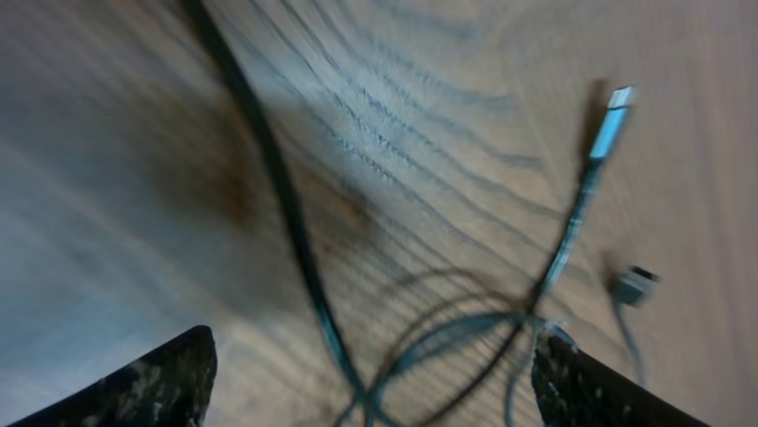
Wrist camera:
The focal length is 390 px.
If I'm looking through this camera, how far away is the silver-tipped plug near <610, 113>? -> About 17.1 centimeters
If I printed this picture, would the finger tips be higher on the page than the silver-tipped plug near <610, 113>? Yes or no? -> No
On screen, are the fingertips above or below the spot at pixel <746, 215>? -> Below
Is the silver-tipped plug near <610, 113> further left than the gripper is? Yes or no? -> No
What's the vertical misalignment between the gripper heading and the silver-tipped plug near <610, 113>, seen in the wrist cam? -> Up by 3.8 centimeters
